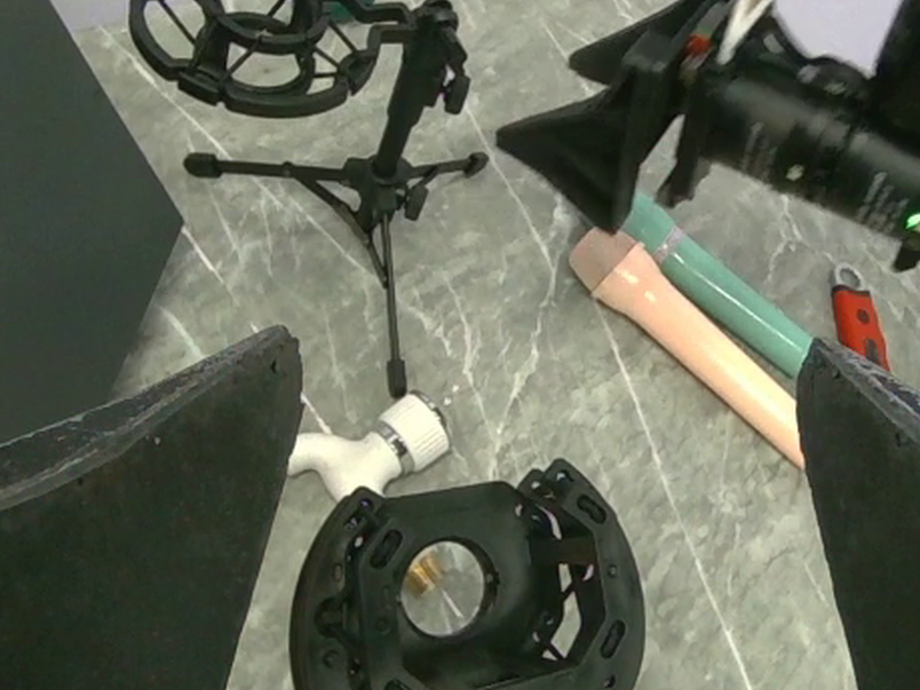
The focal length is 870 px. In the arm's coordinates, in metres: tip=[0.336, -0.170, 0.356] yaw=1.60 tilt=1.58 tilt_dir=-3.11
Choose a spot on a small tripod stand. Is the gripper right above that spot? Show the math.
Small tripod stand: pixel (387, 183)
Going straight down, the gripper lands at: (399, 576)
Error right in the image ~ -0.015 m
Error up in the image ~ 0.269 m
Image right, in the arm's axes = (cos(yaw), sin(yaw)) = (cos(1.60), sin(1.60)) = (-0.029, 1.000)
Image up, in the arm's axes = (-sin(yaw), cos(yaw)) = (-1.000, -0.029)
Move = error right * image right + error up * image up = -0.015 * (-0.029, 1.000) + 0.269 * (-1.000, -0.029) = (-0.269, -0.023) m
New position = tip + move = (0.336, -0.170) + (-0.269, -0.023) = (0.067, -0.193) m
Length of the move = sqrt((-0.269)**2 + (-0.023)**2) = 0.270 m
Lined up (within 0.02 m)? 0.270 >= 0.02, so no
